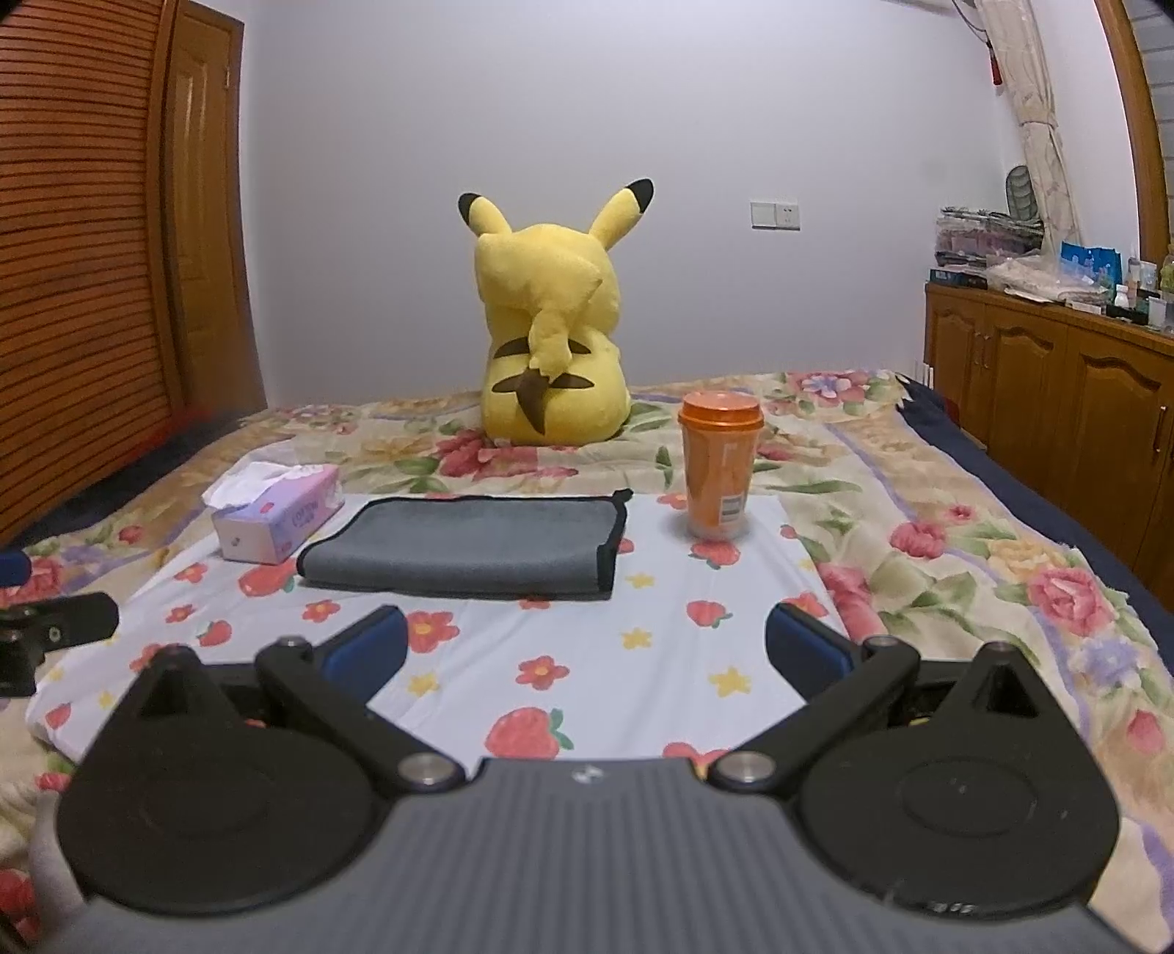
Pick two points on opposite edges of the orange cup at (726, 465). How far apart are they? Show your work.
Real span ~ 6.5 cm
Endpoints: (685, 465), (753, 465)
Span in pixels = 753 - 685 = 68 px
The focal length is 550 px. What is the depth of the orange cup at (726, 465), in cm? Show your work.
Depth = focal length * real span / span in pixels = 550 * 6.5 / 68 = 52.6 cm
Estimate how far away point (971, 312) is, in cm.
136.1
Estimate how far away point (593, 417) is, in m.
0.840
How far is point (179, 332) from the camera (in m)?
0.864
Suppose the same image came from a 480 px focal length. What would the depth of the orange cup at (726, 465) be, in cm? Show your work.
Depth = focal length * real span / span in pixels = 480 * 6.5 / 68 = 45.9 cm
